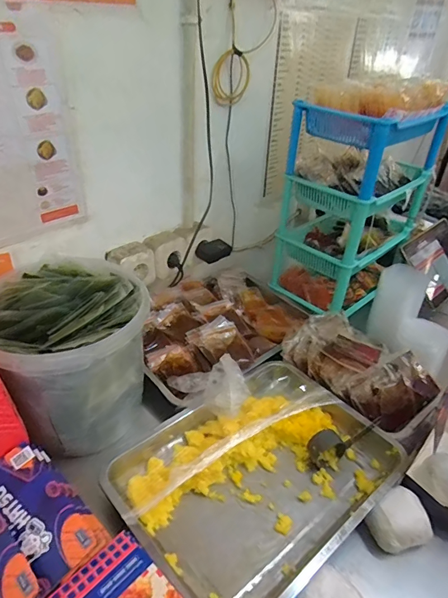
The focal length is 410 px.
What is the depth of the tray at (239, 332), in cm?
86.5
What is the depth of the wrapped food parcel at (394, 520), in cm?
55.9
